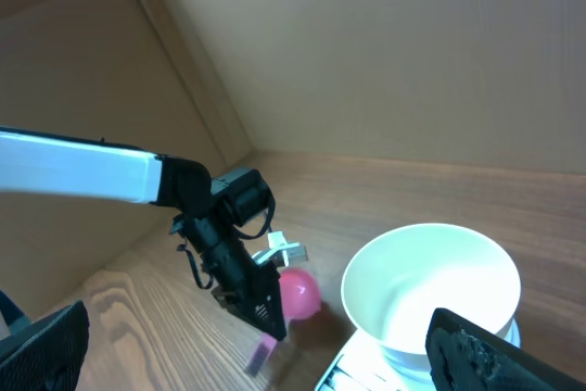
Prompt: How far must I translate sideways so my jaws align with the scale at column 360, row 370?
A. 11.3 cm right B. 11.3 cm left
Response: A

Prompt: Quick one: depth of the scale at column 360, row 370?
A. 83.1 cm B. 39.4 cm
Response: B

